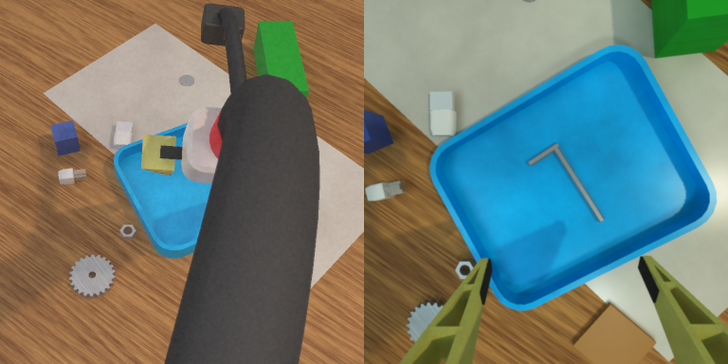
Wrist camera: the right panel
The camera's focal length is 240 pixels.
Q1. Report the depth value at the surface at 647,13.
[a] 208 mm
[b] 83 mm
[c] 53 mm
[d] 132 mm
A1. [a]

Q2. Report the depth value at the tray at pixel 541,199.
[a] 725 mm
[b] 396 mm
[c] 217 mm
A2. [c]

Q3. Report the depth value at the nut at pixel 461,269.
[a] 433 mm
[b] 842 mm
[c] 223 mm
[d] 115 mm
A3. [c]

Q4. Report the depth value at the surface at 635,162.
[a] 60 mm
[b] 211 mm
[c] 112 mm
A4. [b]

Q5. Report the depth value at the plug at pixel 443,114.
[a] 567 mm
[b] 345 mm
[c] 931 mm
[d] 210 mm
A5. [d]

Q6. Report the depth value at the surface at 727,69.
[a] 95 mm
[b] 206 mm
[c] 449 mm
[d] 977 mm
A6. [b]

Q7. What depth would a depth sensor at the camera report for the tile at pixel 613,339?
[a] 311 mm
[b] 217 mm
[c] 643 mm
[d] 447 mm
A7. [b]

Q8. The hex key at pixel 571,176 — depth?
[a] 399 mm
[b] 209 mm
A8. [b]

